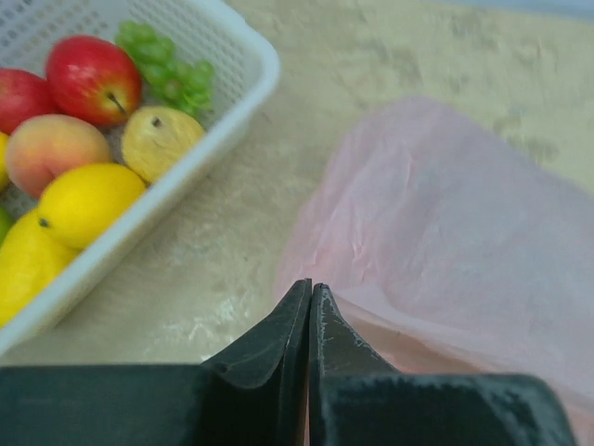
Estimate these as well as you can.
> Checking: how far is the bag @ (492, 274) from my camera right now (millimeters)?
345
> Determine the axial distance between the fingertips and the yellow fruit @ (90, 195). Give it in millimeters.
137
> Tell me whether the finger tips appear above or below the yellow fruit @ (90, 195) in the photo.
below
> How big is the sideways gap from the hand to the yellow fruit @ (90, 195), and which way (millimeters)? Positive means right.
-175
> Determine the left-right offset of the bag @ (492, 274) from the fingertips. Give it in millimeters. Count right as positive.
146
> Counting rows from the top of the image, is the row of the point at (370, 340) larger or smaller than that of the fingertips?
larger
